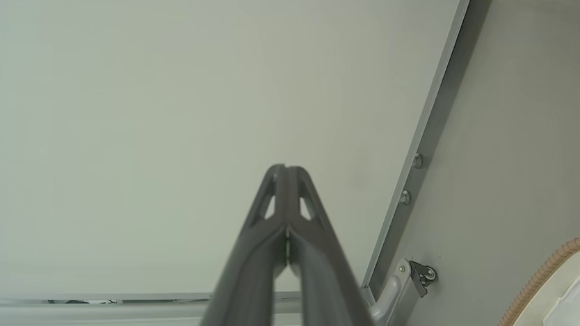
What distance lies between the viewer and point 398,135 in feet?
2.46

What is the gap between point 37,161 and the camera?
0.64 meters

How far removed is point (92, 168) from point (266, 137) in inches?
14.00

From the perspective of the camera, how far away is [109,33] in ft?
1.82

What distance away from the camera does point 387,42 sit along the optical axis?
638mm

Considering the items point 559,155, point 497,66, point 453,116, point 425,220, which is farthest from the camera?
point 425,220

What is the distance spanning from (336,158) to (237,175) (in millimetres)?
220

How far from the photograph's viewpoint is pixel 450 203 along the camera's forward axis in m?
0.75

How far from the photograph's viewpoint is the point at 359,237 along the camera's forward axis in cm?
89.3

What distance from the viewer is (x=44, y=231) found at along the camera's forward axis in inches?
28.27

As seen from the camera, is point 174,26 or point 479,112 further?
point 479,112

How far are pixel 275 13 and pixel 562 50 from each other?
451mm

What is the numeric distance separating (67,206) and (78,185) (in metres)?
0.06

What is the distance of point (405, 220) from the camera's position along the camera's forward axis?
92.9cm

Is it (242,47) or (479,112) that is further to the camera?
(479,112)

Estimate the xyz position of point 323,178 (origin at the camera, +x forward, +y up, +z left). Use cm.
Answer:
(78.1, -3.6, -7.4)

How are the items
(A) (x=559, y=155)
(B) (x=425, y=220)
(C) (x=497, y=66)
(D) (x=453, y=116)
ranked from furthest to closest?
(B) (x=425, y=220)
(D) (x=453, y=116)
(C) (x=497, y=66)
(A) (x=559, y=155)

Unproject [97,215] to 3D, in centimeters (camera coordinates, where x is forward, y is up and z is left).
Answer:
(72.4, -11.5, 41.7)

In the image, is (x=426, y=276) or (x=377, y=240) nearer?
(x=426, y=276)

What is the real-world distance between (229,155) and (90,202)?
1.022 ft

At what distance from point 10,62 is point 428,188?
34.95 inches

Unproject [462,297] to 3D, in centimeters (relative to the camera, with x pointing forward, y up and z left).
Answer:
(70.8, -27.1, -34.6)

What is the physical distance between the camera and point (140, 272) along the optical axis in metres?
0.83
